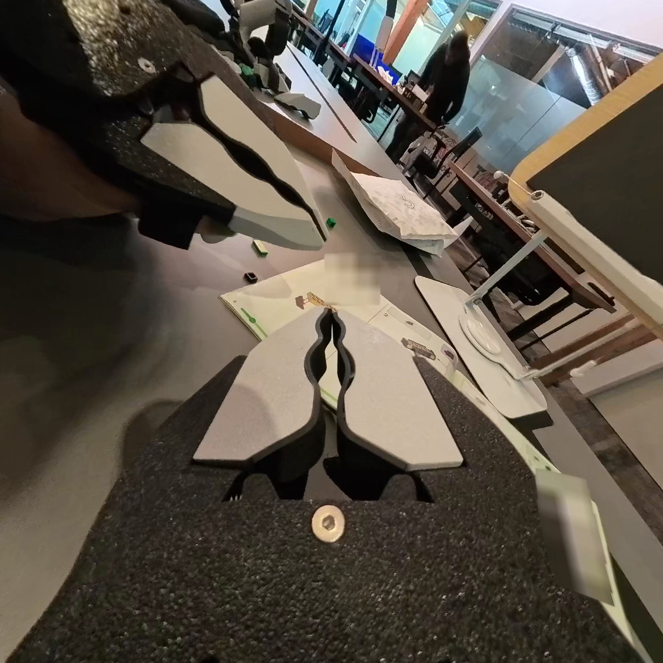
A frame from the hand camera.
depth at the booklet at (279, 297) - 23.1 centimeters
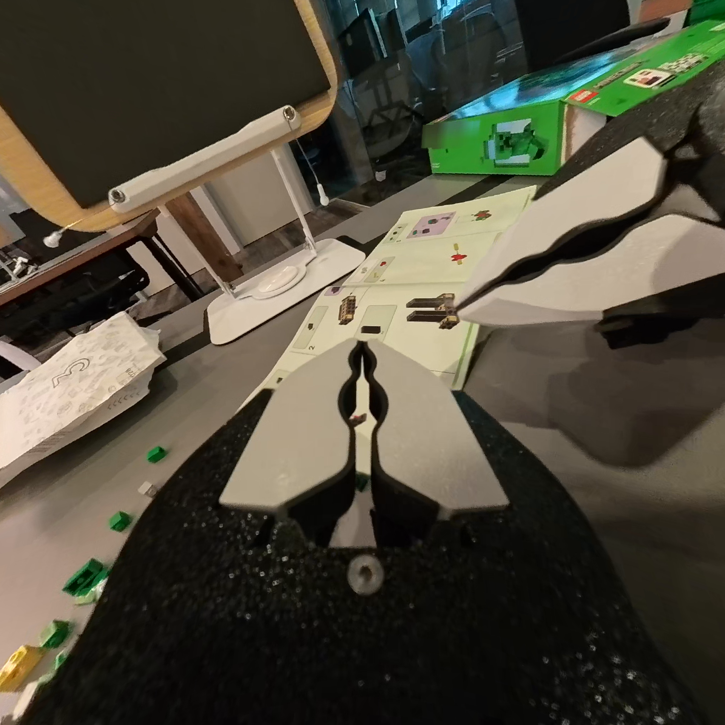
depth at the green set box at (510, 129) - 38.9 centimeters
